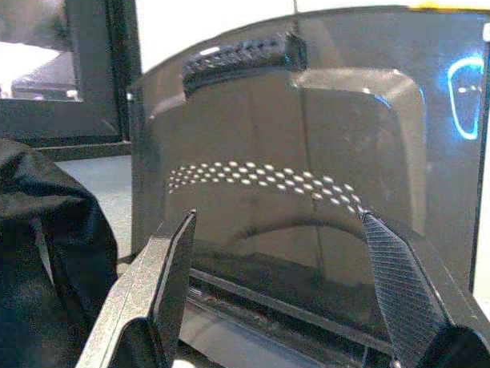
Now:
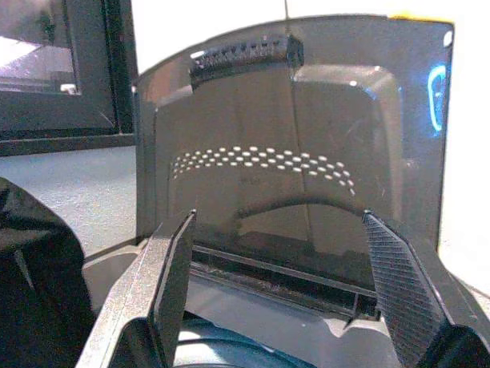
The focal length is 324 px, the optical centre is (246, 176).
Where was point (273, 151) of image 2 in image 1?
[272, 168]
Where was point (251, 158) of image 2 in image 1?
[249, 175]
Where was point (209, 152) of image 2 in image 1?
[204, 167]
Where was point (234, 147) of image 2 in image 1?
[230, 162]
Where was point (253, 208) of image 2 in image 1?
[251, 231]
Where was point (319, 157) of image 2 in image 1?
[324, 177]
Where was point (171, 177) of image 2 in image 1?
[167, 192]
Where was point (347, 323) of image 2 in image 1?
out of view
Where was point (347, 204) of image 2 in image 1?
[357, 229]
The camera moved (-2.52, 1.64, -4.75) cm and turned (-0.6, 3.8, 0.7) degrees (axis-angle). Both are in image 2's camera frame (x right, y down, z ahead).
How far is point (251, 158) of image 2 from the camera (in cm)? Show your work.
In image 1: (249, 175)
Lens distortion: small
With the camera's turn undone = (249, 175) rotated by (0.6, -3.8, -0.7) degrees = (227, 172)
Parallax in x = 227 - 251 = -24 px
Pixels from centre = 227 - 246 = -19 px
Depth = (focal length · move right - pixels from centre · move ahead) / parallax = (324 · (-2.52) - (-19) · (-4.75)) / (-24) = (-816.48 - 90.25) / (-24) = -906.73 / (-24) = 37.8 cm
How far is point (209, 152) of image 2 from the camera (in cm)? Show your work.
In image 1: (204, 167)
Lens distortion: small
With the camera's turn undone = (204, 167) rotated by (0.6, -3.8, -0.7) degrees = (182, 164)
Parallax in x = 182 - 209 = -27 px
Pixels from centre = 182 - 246 = -64 px
Depth = (focal length · move right - pixels from centre · move ahead) / parallax = (324 · (-2.52) - (-64) · (-4.75)) / (-27) = (-816.48 - 304) / (-27) = -1120.48 / (-27) = 41.5 cm
